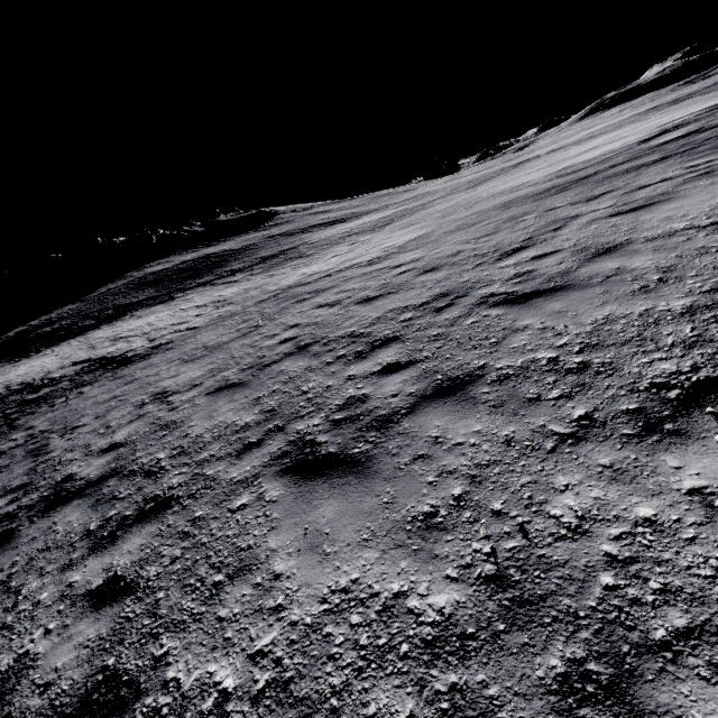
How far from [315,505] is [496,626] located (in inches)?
73.4

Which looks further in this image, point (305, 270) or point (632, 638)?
point (305, 270)

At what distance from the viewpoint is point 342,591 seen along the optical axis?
262 cm

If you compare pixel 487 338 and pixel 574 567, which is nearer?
pixel 574 567

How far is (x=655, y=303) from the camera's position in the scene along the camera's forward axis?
4.19 m

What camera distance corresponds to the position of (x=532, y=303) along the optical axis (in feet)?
17.7

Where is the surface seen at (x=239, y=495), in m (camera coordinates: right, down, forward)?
(-1.36, 1.55, 4.09)

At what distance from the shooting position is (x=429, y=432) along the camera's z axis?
148 inches

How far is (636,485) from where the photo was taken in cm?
245

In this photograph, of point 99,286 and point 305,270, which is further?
point 99,286

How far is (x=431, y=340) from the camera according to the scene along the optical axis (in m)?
5.62

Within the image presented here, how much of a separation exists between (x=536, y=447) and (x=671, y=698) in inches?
65.5

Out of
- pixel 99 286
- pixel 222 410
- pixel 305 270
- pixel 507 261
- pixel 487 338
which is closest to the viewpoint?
pixel 487 338

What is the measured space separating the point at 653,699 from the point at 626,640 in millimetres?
230

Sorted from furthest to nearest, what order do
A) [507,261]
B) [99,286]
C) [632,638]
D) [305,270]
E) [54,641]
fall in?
[99,286]
[305,270]
[507,261]
[54,641]
[632,638]

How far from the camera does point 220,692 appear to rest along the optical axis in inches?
93.3

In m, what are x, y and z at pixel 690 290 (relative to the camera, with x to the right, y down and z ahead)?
(3.84, -0.80, 4.16)

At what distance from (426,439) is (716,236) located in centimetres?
521

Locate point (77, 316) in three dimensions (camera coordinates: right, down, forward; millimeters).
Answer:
(-27398, -4102, 35000)

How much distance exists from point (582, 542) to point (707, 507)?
0.74m

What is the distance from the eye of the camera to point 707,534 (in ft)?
6.73

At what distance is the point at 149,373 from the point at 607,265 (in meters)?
12.2

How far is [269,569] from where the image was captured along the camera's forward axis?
304 cm
